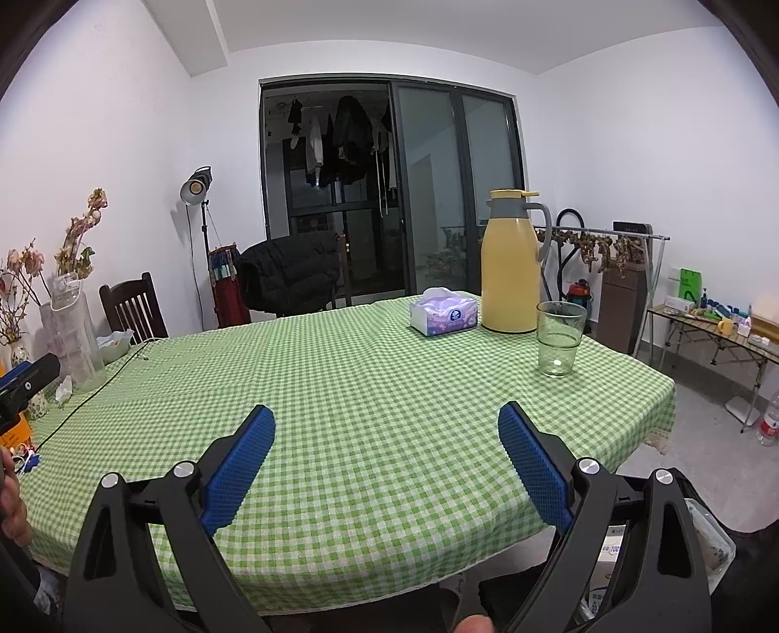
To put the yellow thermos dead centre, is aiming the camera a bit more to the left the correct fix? No
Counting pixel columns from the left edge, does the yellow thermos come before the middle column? No
